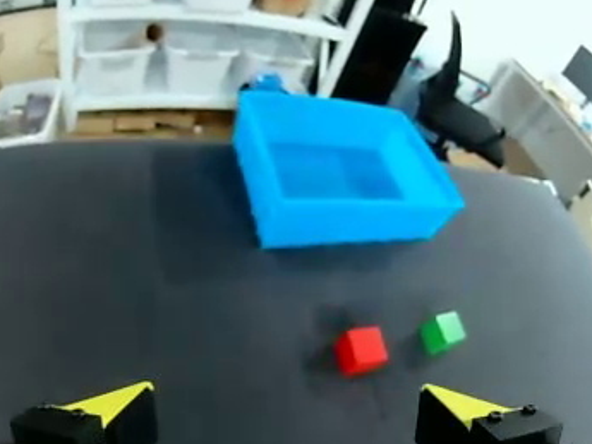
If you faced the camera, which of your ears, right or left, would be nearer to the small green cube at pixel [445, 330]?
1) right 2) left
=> 2
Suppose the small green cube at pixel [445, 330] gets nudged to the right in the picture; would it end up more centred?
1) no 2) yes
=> 1
